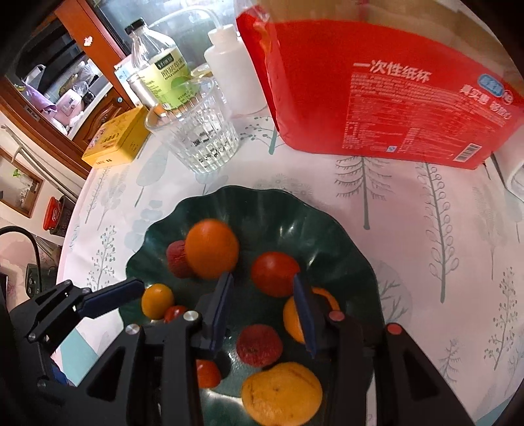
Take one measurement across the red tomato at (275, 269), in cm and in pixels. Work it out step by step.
Physical size ~ 3.3 cm
Endpoints: (267, 294), (281, 252)
Size in pixels = sqrt((281 - 267)**2 + (294 - 252)**2) = 44 px
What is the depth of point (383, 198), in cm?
16.5
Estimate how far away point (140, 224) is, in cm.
22.3
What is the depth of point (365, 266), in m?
0.124
